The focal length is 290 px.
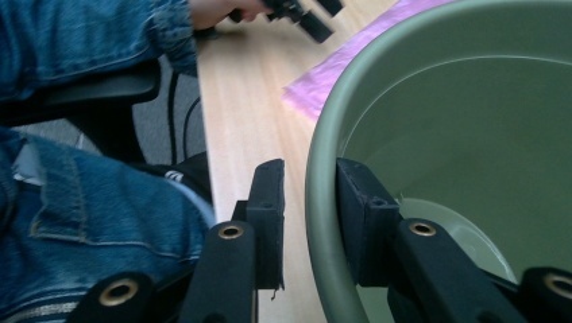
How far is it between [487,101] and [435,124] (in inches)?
1.29

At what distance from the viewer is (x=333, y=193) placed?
0.091m

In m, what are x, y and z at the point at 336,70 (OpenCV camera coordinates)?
(0.068, -0.122, 0.392)

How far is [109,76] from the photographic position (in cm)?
37.0

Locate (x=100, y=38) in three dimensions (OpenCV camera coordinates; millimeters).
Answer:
(-216, -144, 340)

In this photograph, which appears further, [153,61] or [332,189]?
[153,61]

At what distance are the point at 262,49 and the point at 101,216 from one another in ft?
0.968

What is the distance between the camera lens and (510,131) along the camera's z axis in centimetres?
18.6

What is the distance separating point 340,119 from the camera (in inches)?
4.23

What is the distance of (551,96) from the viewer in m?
0.169

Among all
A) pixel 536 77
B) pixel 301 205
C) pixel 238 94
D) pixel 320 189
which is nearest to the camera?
pixel 320 189

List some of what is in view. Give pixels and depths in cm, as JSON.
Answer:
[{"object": "denim sleeve", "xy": [81, 34], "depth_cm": 33.2}]

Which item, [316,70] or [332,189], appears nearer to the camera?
[332,189]

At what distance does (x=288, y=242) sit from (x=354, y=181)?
21.0 centimetres

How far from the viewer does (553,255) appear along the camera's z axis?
0.184 m

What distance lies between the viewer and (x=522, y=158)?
0.616 ft

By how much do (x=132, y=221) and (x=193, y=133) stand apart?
3.113 feet

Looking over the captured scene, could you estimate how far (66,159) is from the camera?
0.264 m
